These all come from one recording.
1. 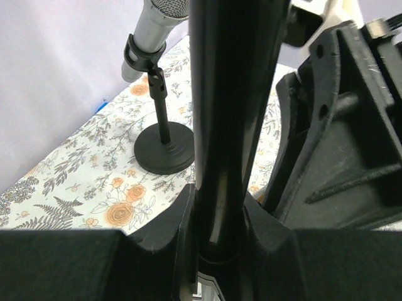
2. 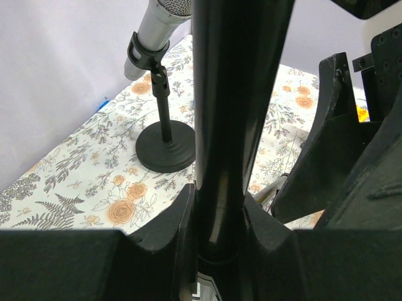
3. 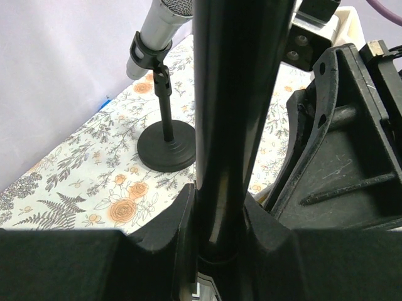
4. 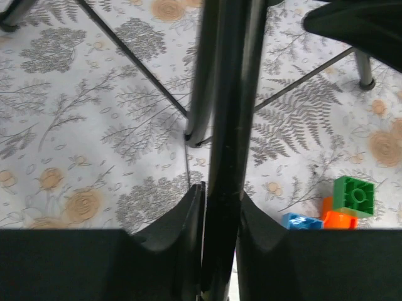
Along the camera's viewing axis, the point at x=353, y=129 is 0.307 metres out.
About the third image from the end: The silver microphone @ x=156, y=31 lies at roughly 0.286 metres from the camera.
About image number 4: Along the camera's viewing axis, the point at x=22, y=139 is 0.267 metres out.
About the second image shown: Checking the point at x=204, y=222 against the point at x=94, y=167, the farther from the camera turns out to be the point at x=94, y=167.
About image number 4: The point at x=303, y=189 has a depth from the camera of 0.275 metres.
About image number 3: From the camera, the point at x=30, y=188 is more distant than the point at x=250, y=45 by 0.390 metres.
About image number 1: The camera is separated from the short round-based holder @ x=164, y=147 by 0.472 metres.
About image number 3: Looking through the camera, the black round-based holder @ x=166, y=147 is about 0.471 metres away.
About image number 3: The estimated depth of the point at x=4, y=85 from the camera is 0.390 metres.
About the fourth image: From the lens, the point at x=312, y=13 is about 0.163 metres away.
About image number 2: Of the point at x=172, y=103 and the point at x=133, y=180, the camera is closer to the point at x=133, y=180.
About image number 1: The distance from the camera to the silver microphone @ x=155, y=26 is 0.271 metres.
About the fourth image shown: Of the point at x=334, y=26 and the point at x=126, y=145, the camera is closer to the point at x=334, y=26.
